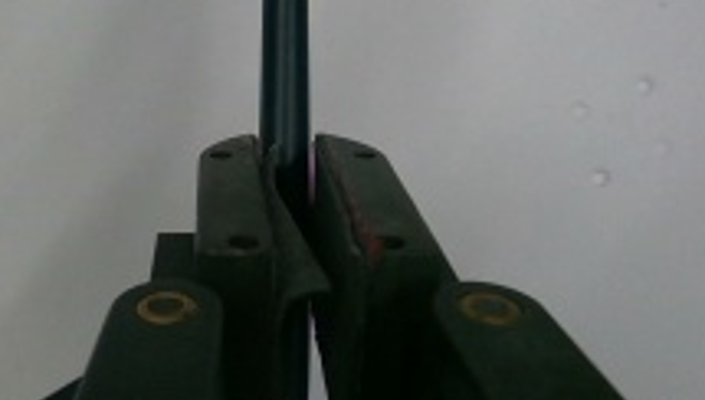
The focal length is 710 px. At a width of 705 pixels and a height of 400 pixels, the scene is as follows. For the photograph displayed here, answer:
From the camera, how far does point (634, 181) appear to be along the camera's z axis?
0.17 meters

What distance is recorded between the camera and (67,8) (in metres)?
0.16

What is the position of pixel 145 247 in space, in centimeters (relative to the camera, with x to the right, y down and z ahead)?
(-4.8, 1.1, 16.0)

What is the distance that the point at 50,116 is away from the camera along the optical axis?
0.514 ft

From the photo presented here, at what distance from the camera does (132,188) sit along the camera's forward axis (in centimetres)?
16.0

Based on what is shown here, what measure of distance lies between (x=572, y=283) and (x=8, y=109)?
0.14m

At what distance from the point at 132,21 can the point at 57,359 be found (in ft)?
0.27

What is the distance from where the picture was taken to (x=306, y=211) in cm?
9.2

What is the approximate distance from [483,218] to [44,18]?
0.367 feet

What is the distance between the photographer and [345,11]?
0.16 m

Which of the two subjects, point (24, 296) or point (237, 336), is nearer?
point (237, 336)

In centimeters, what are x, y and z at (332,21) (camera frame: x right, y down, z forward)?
(-0.5, -4.1, 16.4)

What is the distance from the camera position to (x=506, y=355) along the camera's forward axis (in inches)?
2.55

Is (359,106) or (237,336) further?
(359,106)

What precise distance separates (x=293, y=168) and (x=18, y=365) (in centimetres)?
10.6

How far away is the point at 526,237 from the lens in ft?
0.56

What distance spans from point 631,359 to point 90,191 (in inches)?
5.03

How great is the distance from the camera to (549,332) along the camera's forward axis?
69 millimetres

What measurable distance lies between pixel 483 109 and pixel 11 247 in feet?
0.37

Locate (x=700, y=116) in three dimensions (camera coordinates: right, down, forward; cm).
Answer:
(7.6, -1.9, 17.4)

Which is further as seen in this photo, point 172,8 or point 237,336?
point 172,8
